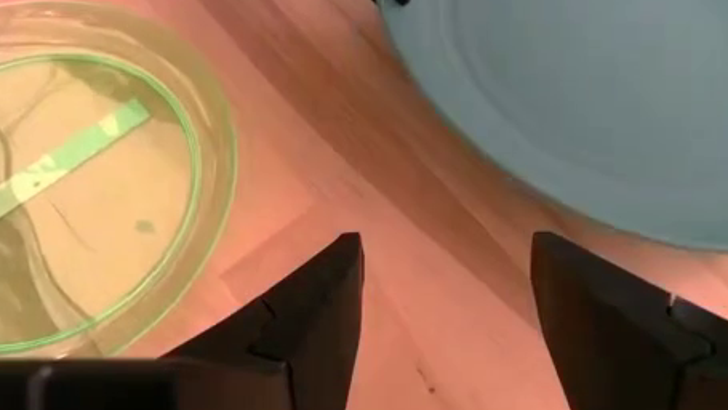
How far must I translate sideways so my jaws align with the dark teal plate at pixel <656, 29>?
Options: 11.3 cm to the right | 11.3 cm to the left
11.3 cm to the right
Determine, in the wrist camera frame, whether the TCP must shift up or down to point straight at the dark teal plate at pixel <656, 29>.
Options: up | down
up
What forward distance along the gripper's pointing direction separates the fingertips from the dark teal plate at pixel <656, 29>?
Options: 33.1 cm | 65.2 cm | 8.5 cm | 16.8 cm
16.8 cm
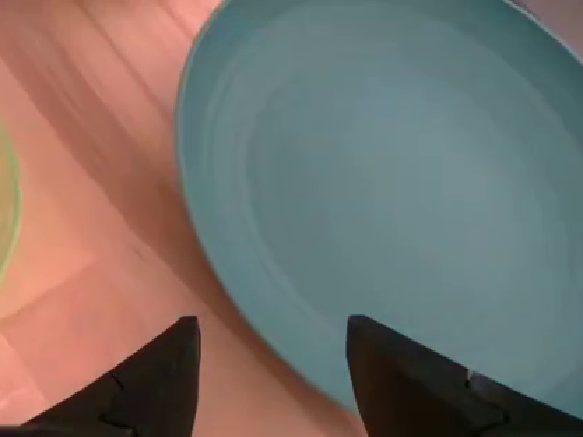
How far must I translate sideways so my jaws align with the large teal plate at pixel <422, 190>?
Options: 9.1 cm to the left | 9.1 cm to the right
9.1 cm to the right
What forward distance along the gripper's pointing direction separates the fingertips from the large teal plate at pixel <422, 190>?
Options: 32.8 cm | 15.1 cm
15.1 cm
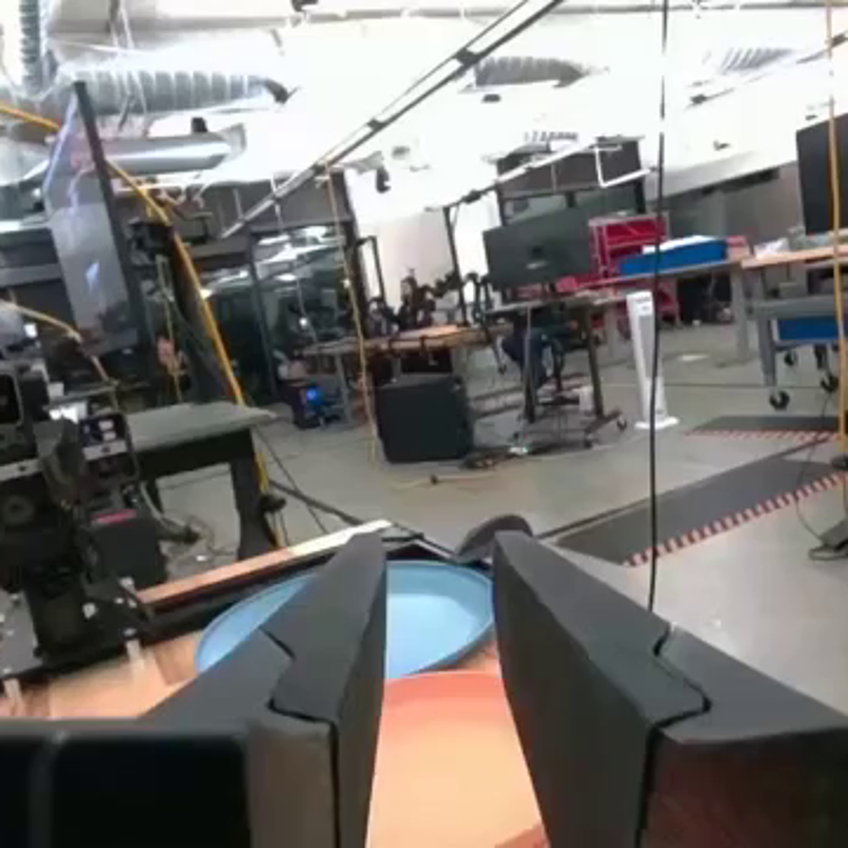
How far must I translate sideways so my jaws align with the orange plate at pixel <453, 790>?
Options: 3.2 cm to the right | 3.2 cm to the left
3.2 cm to the right
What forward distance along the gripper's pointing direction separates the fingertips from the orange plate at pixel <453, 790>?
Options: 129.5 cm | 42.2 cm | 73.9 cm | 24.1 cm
24.1 cm
